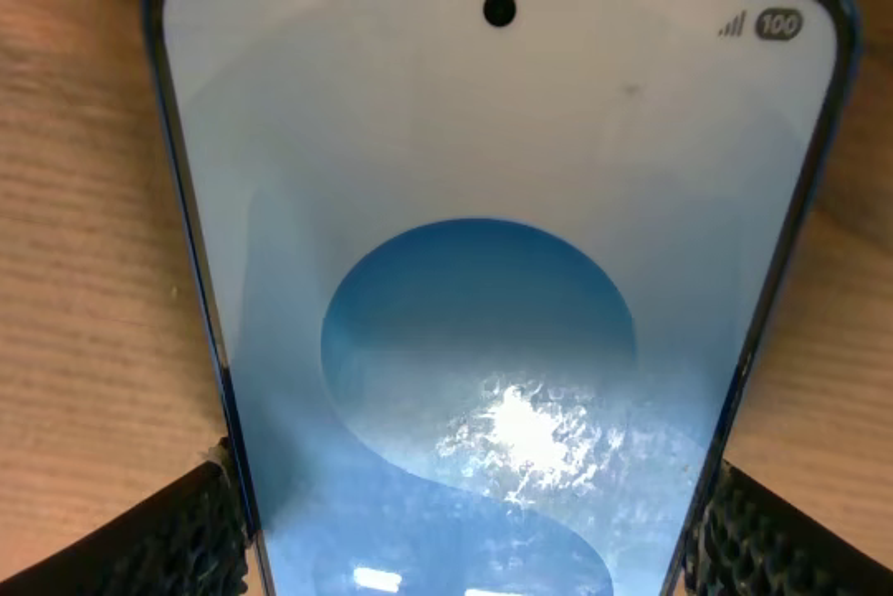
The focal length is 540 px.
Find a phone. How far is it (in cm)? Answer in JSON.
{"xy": [496, 179], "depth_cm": 6.2}
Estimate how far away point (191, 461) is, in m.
0.099
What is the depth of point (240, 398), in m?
0.081
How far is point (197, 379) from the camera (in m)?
0.090
